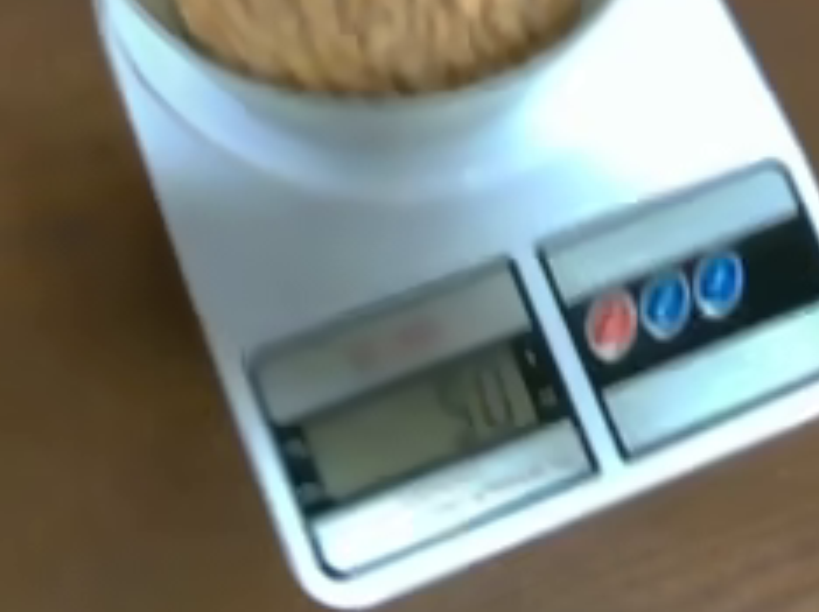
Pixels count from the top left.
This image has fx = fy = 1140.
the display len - 5 cm.
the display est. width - 2 cm.
